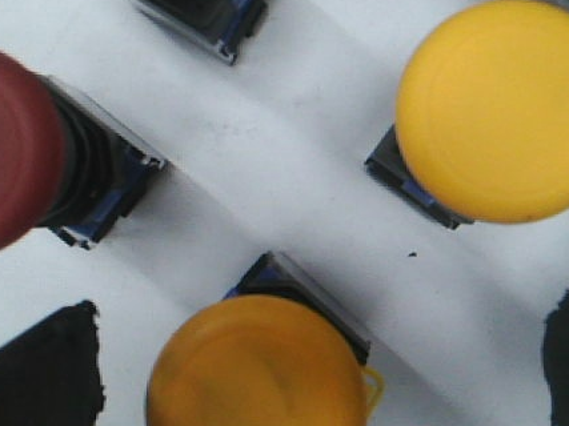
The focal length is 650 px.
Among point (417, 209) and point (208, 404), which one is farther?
point (417, 209)

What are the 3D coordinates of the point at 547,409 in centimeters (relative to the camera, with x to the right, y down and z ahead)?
(7.3, 5.4, 17.9)

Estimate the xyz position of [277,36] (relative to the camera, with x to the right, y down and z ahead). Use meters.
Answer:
(-0.002, -0.050, 0.185)

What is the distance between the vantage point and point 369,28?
0.182 meters

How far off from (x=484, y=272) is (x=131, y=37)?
12.0cm

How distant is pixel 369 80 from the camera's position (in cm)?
18.3

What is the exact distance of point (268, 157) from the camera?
18.5 cm

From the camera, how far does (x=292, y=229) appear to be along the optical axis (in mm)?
185

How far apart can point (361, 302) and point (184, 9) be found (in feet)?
0.297

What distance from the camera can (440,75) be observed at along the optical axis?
0.352 feet

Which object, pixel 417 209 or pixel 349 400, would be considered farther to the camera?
pixel 417 209

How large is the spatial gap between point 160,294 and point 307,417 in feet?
0.287

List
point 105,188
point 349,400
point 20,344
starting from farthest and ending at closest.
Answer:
point 105,188
point 349,400
point 20,344

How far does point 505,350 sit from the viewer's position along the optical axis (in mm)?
180

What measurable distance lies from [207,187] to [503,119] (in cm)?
10.0

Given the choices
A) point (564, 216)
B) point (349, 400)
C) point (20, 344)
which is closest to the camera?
point (20, 344)

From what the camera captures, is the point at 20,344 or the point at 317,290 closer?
the point at 20,344

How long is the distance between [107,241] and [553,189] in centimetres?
12.7

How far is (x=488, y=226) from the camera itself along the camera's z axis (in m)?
0.180

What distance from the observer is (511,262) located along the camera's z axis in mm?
180

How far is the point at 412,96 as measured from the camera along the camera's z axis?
109 mm

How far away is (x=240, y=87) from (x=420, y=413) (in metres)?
0.105

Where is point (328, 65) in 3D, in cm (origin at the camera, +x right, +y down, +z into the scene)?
(1.2, -4.2, 18.4)
